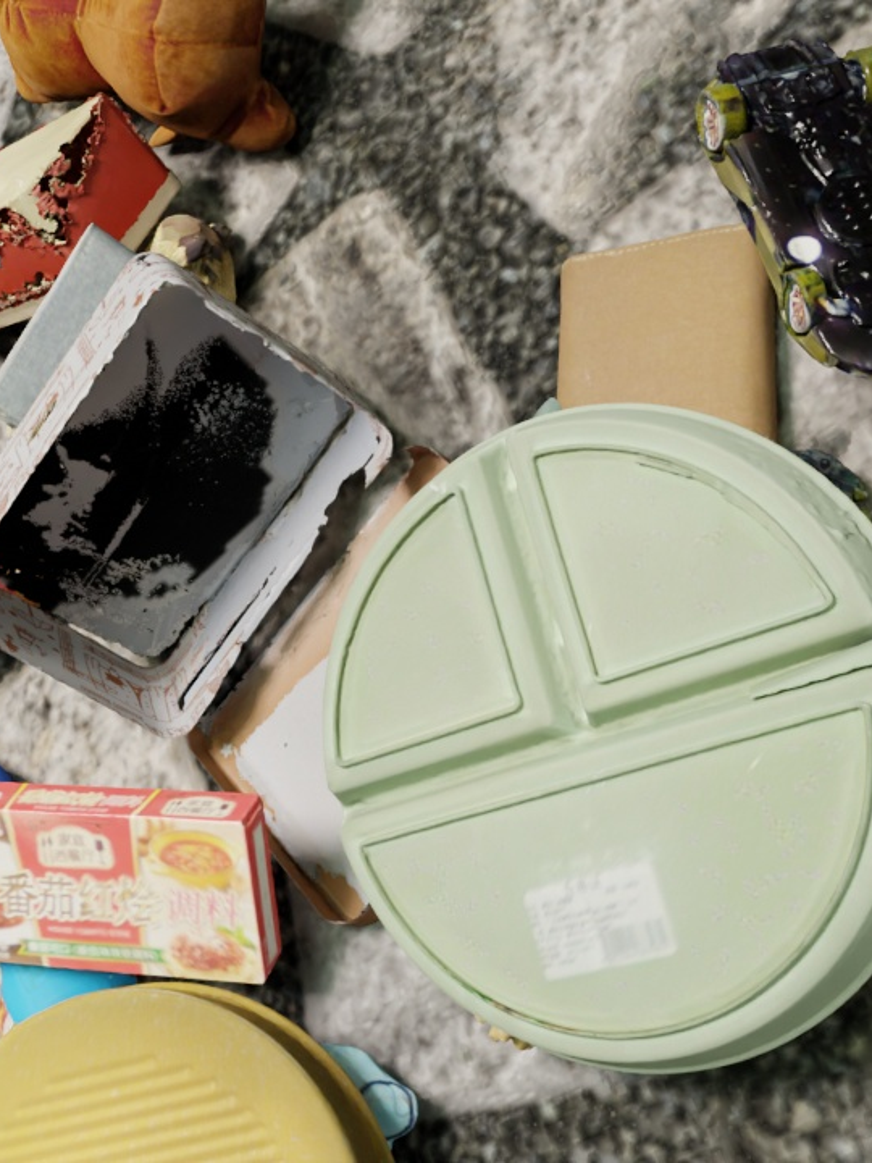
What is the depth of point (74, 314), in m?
0.73
